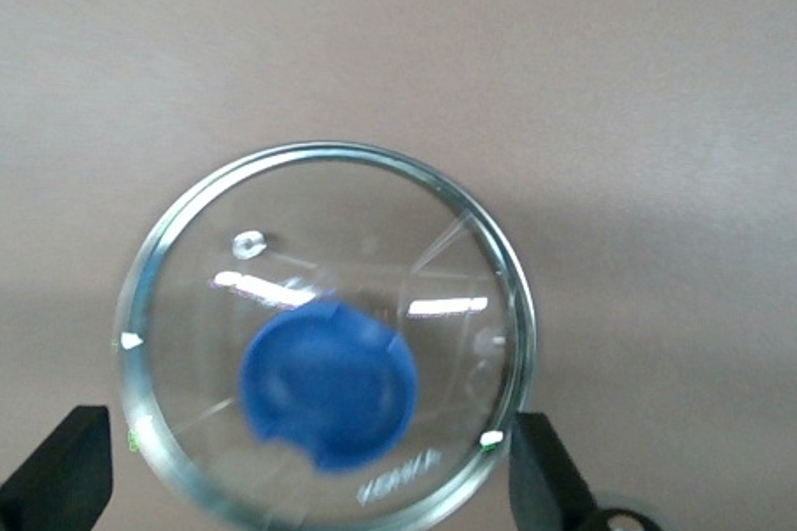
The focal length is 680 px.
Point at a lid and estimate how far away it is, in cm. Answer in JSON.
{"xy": [326, 318], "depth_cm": 21.7}
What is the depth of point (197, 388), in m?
0.273
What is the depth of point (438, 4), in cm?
27.4
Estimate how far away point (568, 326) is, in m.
0.279
